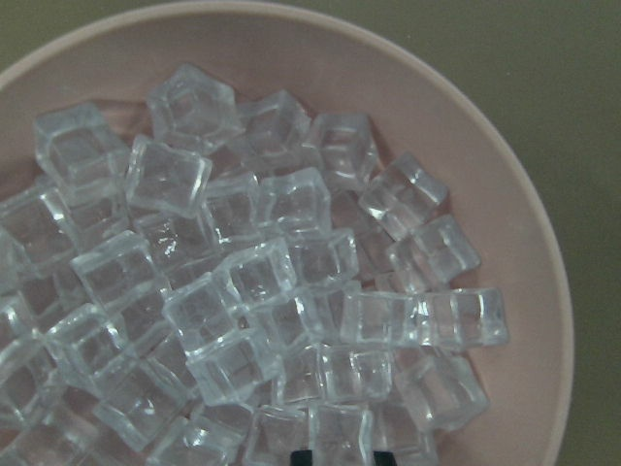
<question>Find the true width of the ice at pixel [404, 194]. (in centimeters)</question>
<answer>About 2.8 centimeters across.</answer>
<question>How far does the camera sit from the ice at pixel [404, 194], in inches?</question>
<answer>It's roughly 7.5 inches from the lens.</answer>
